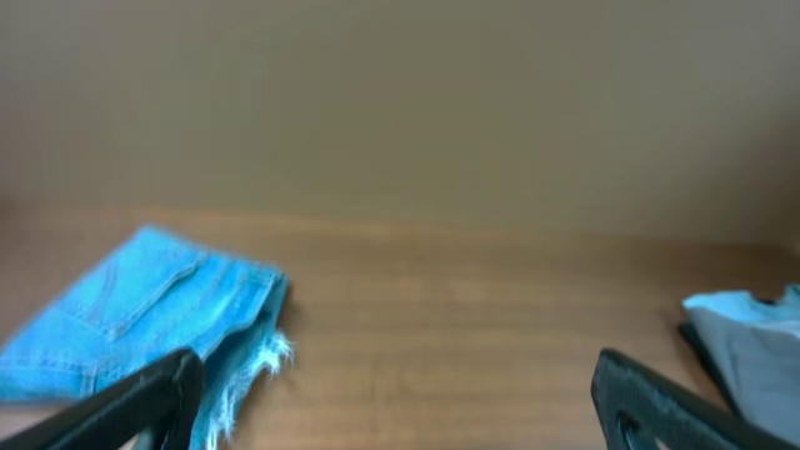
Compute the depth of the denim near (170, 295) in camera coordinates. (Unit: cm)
44.3 cm
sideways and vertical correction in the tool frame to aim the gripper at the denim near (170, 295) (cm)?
left: 25.3 cm, then down: 19.1 cm
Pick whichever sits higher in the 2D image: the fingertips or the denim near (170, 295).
the denim near (170, 295)
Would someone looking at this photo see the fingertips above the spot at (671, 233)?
no
